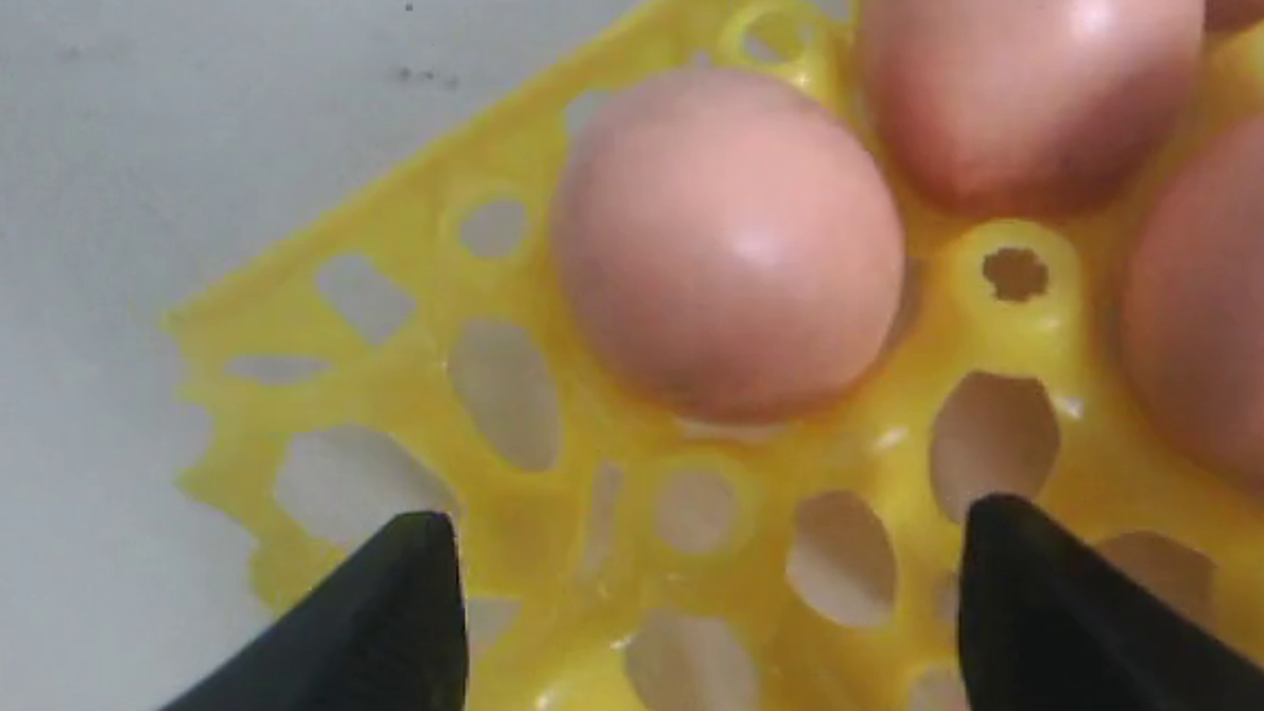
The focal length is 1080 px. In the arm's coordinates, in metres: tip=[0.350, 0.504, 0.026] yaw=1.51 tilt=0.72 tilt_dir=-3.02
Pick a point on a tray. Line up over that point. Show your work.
Tray: at (655, 681)
Spot straight below the gripper: (746, 612)
Offset right in the image ≈ -0.013 m
Offset up in the image ≈ -0.010 m
Image right, in the arm's axes = (cos(yaw), sin(yaw)) = (cos(1.51), sin(1.51)) = (0.061, 0.998)
Image up, in the arm's axes = (-sin(yaw), cos(yaw)) = (-0.998, 0.061)
Move = offset right × image right + offset up × image up = -0.013 × (0.061, 0.998) + (-0.010) × (-0.998, 0.061) = (0.009, -0.014) m
Target = tip + move = (0.350, 0.504) + (0.009, -0.014) = (0.359, 0.490) m
Length of the move = √(0.009² + (-0.014)²) = 0.017 m
Lined up already (within 0.02 m)? 0.017 < 0.02, so yes
